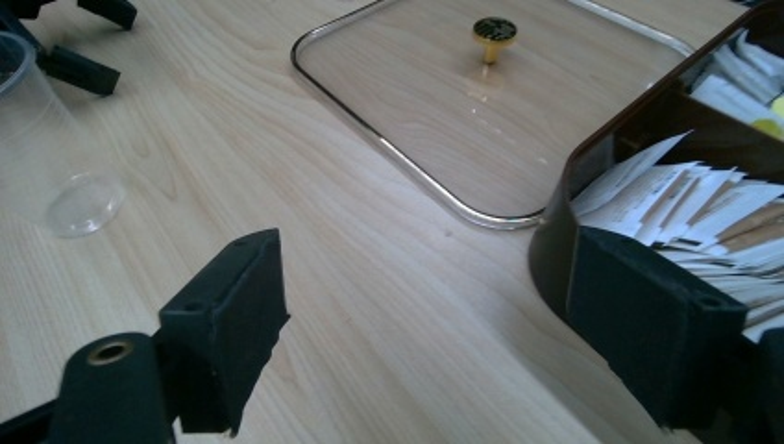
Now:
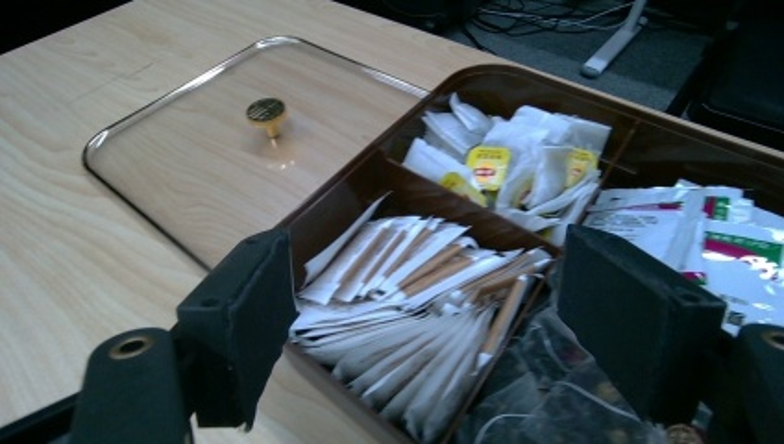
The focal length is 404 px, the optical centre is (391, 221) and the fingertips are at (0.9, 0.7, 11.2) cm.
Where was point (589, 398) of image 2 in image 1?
out of view
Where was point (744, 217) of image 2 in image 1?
out of view
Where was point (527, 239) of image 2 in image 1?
out of view
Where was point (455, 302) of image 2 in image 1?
out of view
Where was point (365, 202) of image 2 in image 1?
[641, 141]
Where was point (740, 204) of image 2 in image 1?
out of view
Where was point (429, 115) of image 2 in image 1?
[726, 51]
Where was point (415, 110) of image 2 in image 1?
[712, 42]
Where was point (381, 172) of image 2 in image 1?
[671, 110]
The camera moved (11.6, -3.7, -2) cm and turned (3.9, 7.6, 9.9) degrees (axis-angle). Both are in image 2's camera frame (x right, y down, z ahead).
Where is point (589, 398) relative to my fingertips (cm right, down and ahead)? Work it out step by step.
Match in image 1: out of view, so can't triangulate
Depth by eye ≈ 16.7 cm
Right of the camera = (x - centre x) * depth / focal length = (589 - 391) * 16.7 / 404 = 8.2 cm
Down from the camera = (y - centre y) * depth / focal length = (398 - 221) * 16.7 / 404 = 7.3 cm
From the fingertips = (right, down, depth) - fingertips = (8.2, 7.3, 16.7) - (0.9, 0.7, 11.2) = (7.3, 6.6, 5.5) cm
Would closing now pinch that exact spot? no
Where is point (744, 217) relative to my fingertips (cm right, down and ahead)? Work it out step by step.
Match in image 1: out of view, so can't triangulate
Depth by eye ≈ 23.0 cm
Right of the camera ≈ 20.3 cm
Down from the camera ≈ -0.3 cm
From the fingertips = (right, down, depth) - fingertips = (20.3, -0.3, 23.0) - (0.9, 0.7, 11.2) = (19.4, -1.0, 11.8) cm
Would closing now pinch that exact spot? no
